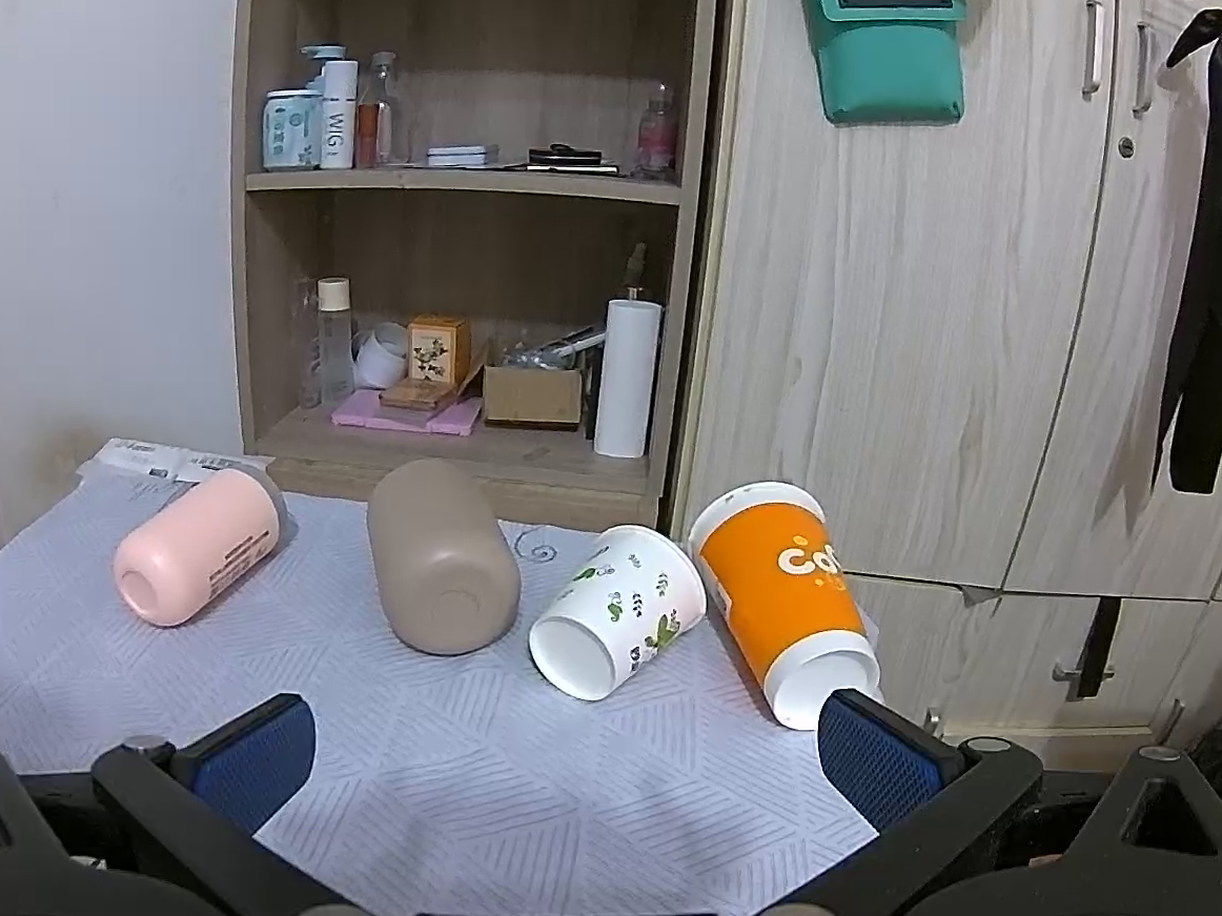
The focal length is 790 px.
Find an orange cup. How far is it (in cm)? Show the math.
Pixel: (764, 554)
Opposite edges: (729, 627), (844, 579)
Apparent size = √((844 − 729)² + (627 − 579)²) = 125 px
Real size ≈ 6.7 cm
Depth = focal length × real size ÷ apparent size = 790 × 6.7 ÷ 125 = 42.3 cm
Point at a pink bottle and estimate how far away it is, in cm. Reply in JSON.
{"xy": [174, 564], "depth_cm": 38.7}
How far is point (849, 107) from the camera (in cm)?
56.8
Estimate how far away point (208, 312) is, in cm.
113.0
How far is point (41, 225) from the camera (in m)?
1.072
